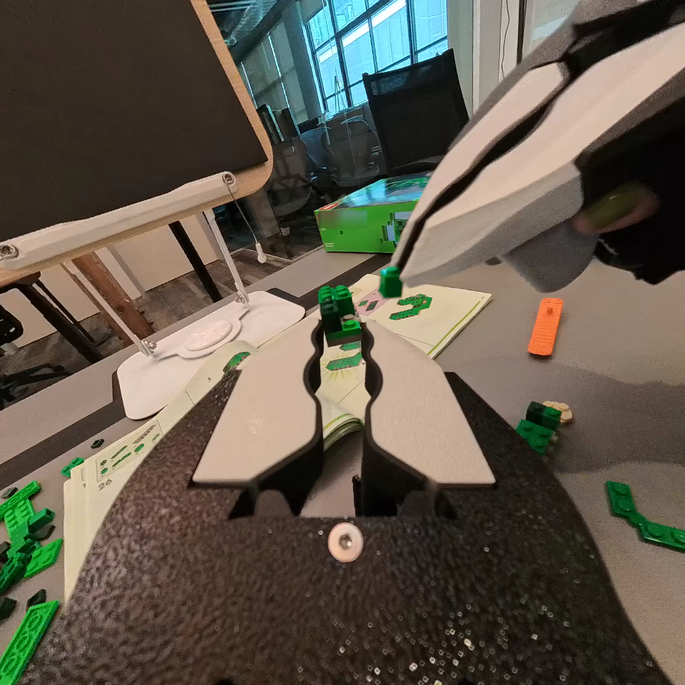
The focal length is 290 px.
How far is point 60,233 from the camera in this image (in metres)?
0.237

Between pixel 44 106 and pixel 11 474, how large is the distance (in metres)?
0.327

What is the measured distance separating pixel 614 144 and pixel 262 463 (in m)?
0.113

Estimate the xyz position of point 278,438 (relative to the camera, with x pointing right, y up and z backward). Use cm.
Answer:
(-1.6, -2.4, -7.2)

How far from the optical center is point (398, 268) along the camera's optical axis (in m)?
0.114

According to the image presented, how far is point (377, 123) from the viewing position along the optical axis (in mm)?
1131

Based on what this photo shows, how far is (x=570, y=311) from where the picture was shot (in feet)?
0.834

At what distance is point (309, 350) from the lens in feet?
0.343

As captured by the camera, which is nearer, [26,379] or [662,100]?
[662,100]

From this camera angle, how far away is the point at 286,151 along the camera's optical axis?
3.171 m

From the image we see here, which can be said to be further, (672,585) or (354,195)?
(354,195)

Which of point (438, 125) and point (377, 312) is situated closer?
point (377, 312)

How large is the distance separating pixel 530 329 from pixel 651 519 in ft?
0.495

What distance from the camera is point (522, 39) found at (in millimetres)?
2260

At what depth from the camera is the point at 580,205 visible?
0.080 meters

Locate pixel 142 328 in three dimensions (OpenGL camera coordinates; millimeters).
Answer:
(-1485, 104, -2131)

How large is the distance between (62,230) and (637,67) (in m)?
0.350
